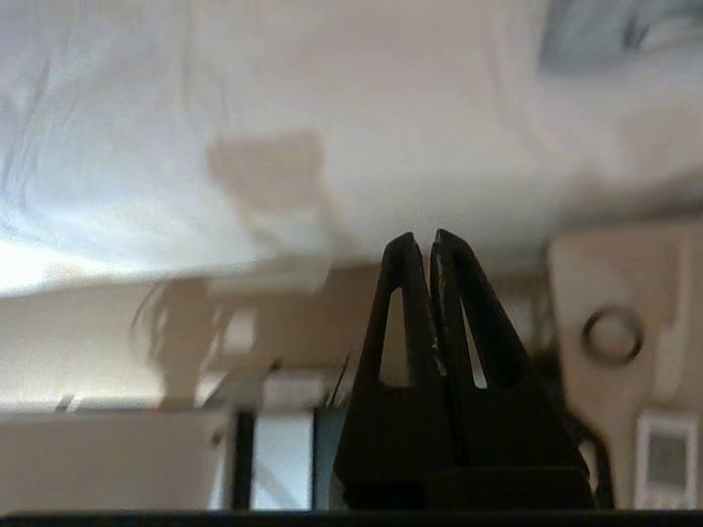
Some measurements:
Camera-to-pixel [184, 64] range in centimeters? ~59.3 centimeters
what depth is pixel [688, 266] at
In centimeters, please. ~46.3 centimeters
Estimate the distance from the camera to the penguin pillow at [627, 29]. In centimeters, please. ~40.0 centimeters
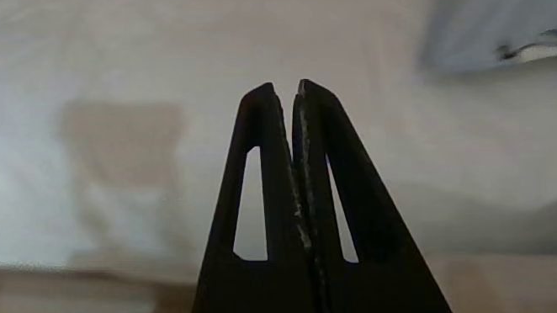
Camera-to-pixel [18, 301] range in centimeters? ~106.5 centimeters
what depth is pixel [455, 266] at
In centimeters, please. ~53.4 centimeters
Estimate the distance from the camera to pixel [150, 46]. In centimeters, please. ~62.1 centimeters
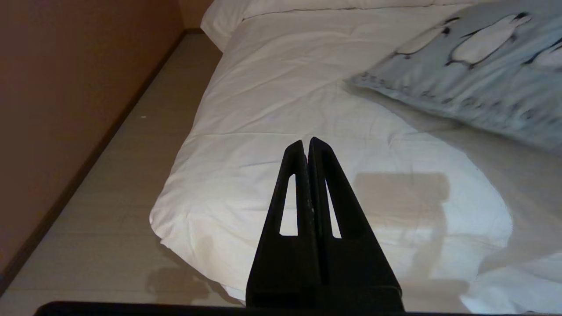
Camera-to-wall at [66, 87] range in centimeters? ~115.8 centimeters
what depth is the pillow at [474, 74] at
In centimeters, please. ~44.4 centimeters
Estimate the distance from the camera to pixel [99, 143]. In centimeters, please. ~135.4 centimeters
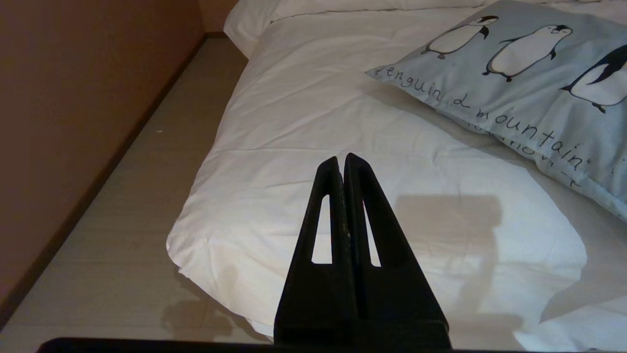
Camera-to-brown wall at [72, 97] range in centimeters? ~116.3 centimeters
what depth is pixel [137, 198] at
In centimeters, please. ~125.2 centimeters
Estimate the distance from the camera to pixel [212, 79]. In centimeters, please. ~184.5 centimeters
